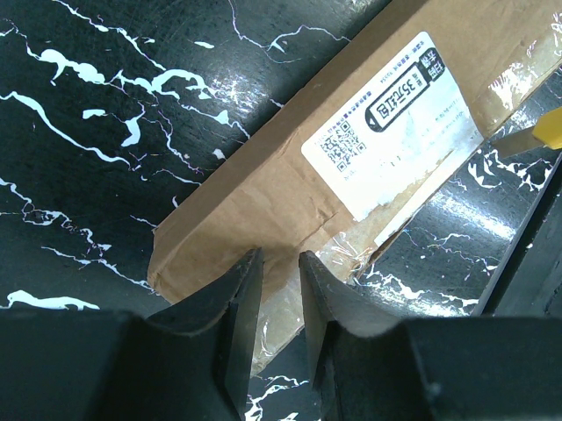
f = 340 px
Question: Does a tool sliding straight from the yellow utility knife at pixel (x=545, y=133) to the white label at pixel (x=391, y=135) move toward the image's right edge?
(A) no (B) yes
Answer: A

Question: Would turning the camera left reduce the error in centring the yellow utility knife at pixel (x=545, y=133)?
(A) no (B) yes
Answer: A

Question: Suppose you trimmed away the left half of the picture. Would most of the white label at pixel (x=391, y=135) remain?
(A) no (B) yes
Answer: B

